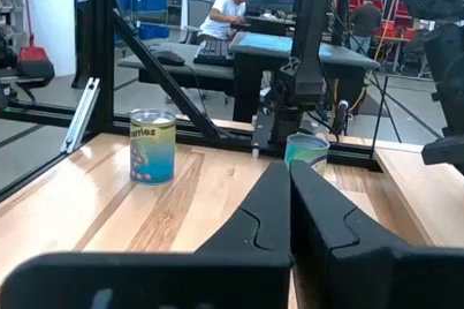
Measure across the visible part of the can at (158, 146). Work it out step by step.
Actual span: about 6.5 cm
Endpoints: (130, 146), (174, 146)
Span in pixels = 174 - 130 = 44 px
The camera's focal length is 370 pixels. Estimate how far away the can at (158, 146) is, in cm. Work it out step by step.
Depth = focal length * actual span / span in pixels = 370 * 6.5 / 44 = 54.7 cm
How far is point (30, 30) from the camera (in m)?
3.815
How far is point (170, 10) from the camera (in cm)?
467.9
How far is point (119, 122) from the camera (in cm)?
77.9
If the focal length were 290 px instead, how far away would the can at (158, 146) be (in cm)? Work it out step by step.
Depth = focal length * actual span / span in pixels = 290 * 6.5 / 44 = 42.8 cm
